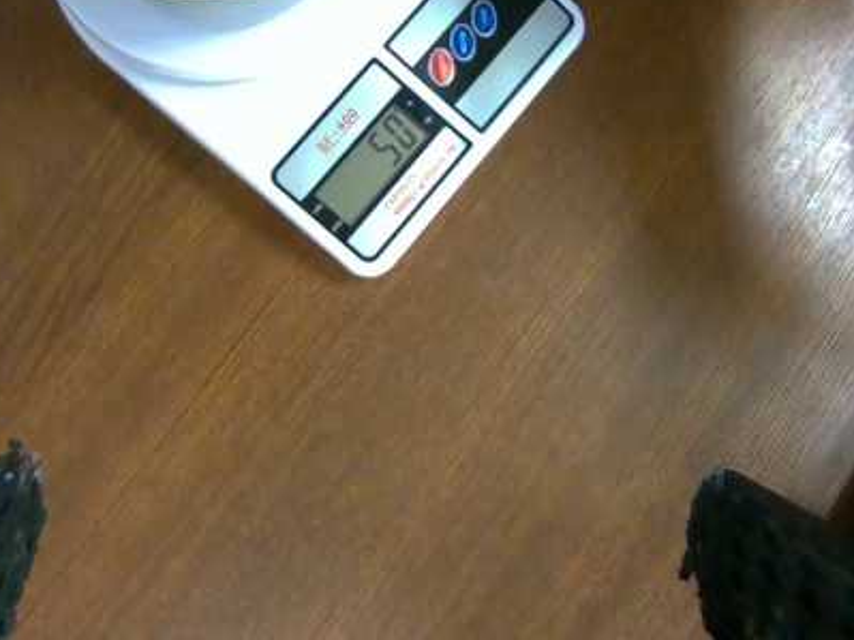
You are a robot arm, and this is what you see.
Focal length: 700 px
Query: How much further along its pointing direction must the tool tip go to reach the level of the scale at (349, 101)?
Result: 21.7 centimetres
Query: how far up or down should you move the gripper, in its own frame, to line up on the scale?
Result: up by 0.3 centimetres
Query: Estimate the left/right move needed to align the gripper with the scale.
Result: left by 1.1 centimetres
